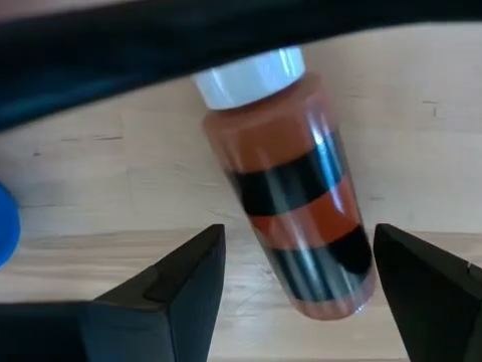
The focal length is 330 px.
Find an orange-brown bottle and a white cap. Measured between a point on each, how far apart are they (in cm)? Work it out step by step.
Orange-brown bottle: pixel (271, 122), depth ~ 7.8 cm
White cap: pixel (237, 83), depth ~ 7.9 cm
Offset across the image ~ 1.3 cm
Depth offset = 7.9 - 7.8 = 0.1 cm
Straight-line distance = sqrt(offset across the image**2 + depth offset**2) = sqrt(1.3**2 + 0.1**2) = 1.3 cm
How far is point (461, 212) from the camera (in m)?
0.13
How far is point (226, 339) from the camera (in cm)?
16.5
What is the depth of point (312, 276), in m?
0.09
